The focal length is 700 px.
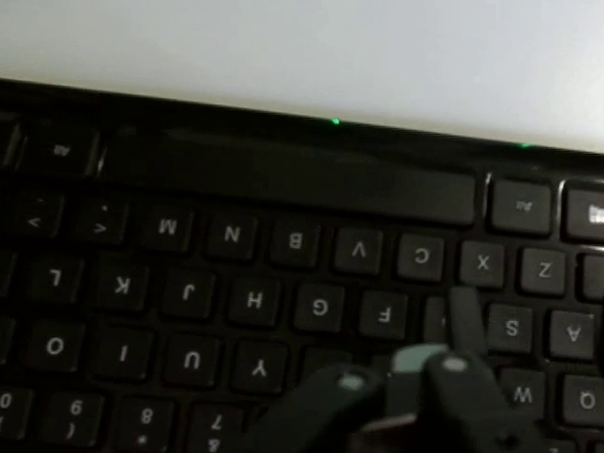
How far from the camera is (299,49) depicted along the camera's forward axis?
0.246m

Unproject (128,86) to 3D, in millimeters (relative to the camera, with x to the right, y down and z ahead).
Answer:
(-56, -46, 246)

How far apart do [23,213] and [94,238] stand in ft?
0.072

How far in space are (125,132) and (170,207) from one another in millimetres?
29

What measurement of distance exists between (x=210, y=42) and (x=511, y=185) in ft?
0.374

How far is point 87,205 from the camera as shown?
0.217 meters

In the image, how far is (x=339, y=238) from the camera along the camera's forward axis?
20.9 centimetres

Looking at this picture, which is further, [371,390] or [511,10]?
[511,10]

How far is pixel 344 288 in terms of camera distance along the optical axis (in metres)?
0.206

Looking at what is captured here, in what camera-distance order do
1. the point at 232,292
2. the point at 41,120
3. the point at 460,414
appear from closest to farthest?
the point at 460,414 → the point at 232,292 → the point at 41,120

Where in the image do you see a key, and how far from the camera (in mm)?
[574,331], 195 mm

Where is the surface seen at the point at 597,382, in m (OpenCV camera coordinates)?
(0.085, 0.045, 0.190)

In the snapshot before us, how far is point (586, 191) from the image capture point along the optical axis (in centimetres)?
21.0

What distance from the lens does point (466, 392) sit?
0.113 m

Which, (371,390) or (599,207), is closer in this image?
(371,390)

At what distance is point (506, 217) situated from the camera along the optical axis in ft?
0.681

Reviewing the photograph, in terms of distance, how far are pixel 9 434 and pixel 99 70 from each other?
0.119 metres

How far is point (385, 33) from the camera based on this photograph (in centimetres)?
24.6
